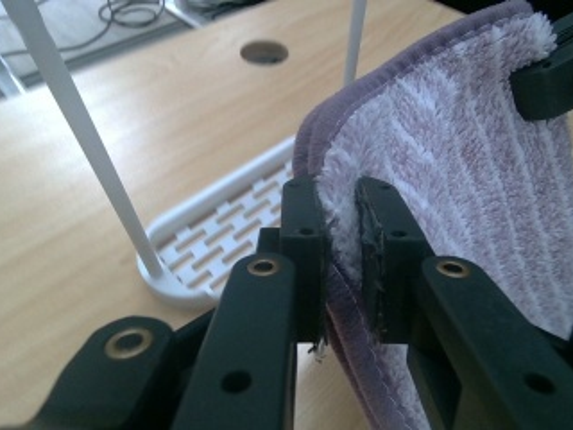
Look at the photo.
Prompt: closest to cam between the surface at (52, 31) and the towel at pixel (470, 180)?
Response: That's the towel at pixel (470, 180).

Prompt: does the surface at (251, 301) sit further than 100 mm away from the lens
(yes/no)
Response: no

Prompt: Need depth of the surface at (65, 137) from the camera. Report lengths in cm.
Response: Approximately 31.4 cm.

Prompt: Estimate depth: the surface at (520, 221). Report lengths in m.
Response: I'd estimate 0.154 m.

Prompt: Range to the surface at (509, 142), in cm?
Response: Looks like 13.8 cm.

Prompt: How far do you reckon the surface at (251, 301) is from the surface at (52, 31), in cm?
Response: ~199.8 cm

